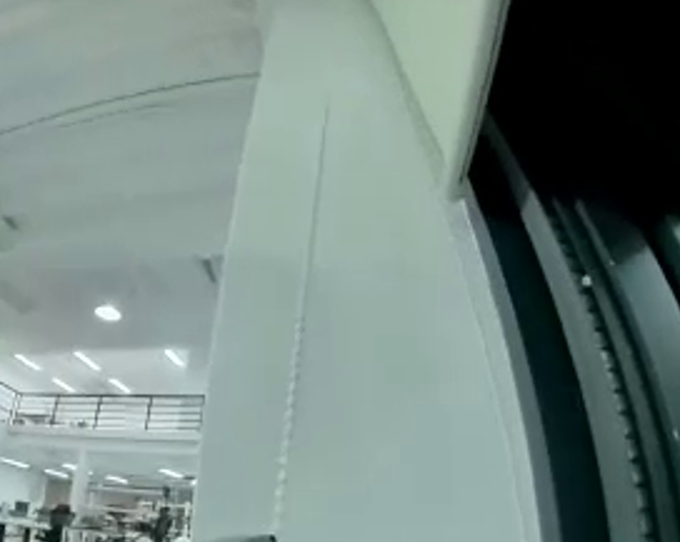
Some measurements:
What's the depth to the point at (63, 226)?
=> 184.7cm.
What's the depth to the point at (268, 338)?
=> 29.3cm.
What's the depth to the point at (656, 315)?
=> 22.2cm.
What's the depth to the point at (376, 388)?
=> 26.8cm.
